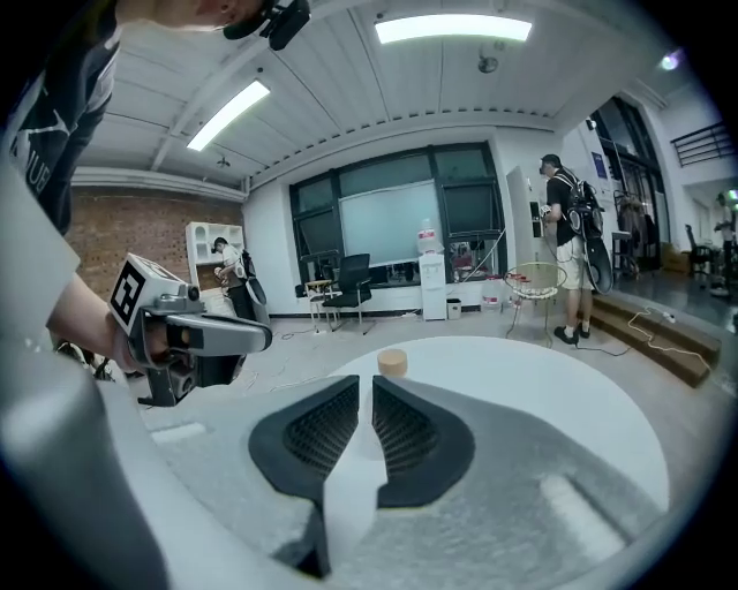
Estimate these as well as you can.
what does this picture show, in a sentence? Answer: a gripper's-eye view of a round white table in a busy workspace, with people standing around the room.
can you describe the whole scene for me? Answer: it's a fisheye view of an indoor workspace with white walls, a brick section and bright ceiling lights. a gripper's jaws are in the foreground over a round white table, and someone on the left is holding another gripper device. further back, two people wearing gear on their backs stand near a white cabinet and a step, with a water dispenser and an office chair by the windows.
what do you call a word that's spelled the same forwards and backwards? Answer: it's called a palindrome, like 'level'.
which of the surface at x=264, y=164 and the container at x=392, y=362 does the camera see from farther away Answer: the surface at x=264, y=164
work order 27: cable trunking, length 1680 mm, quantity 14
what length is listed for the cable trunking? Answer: 1680 mm
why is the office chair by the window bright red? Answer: it isn't red, the office chair by the window is black.
